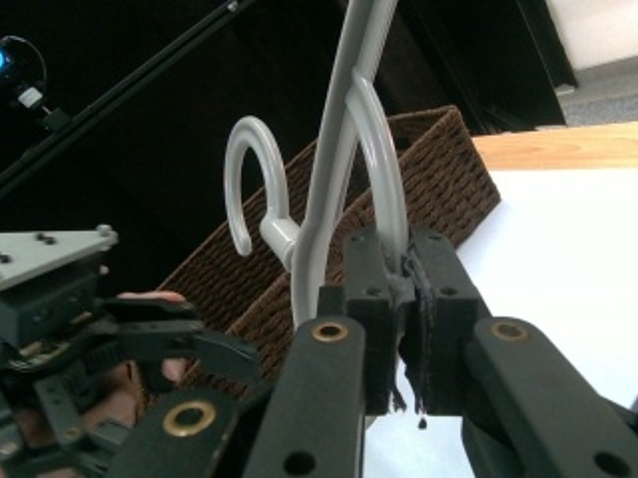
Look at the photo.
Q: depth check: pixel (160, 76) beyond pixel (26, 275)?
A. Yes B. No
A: A
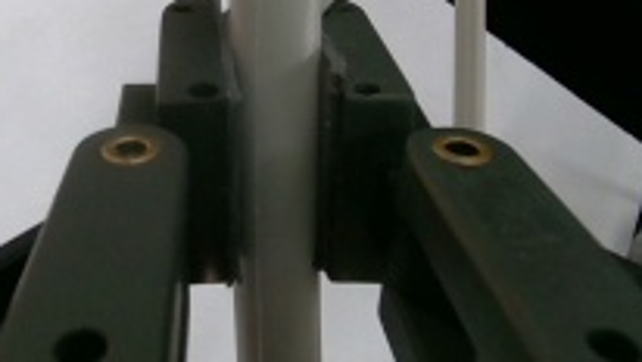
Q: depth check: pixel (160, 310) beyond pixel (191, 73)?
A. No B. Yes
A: A
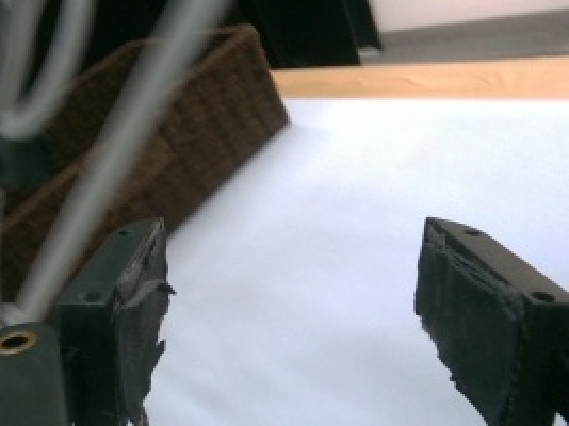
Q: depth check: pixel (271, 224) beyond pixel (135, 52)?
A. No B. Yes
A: A
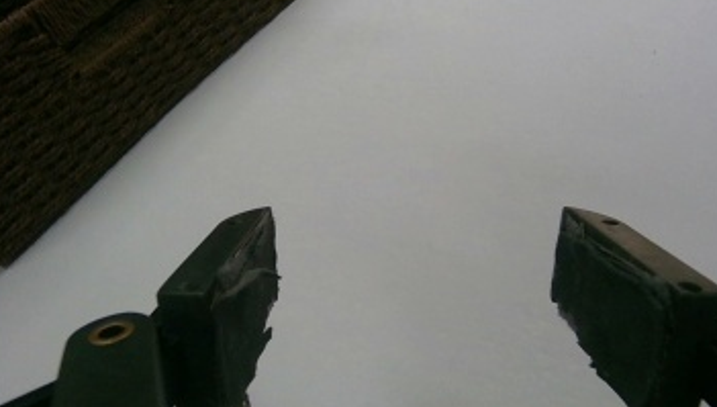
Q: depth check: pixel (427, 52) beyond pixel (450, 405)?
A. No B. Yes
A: B
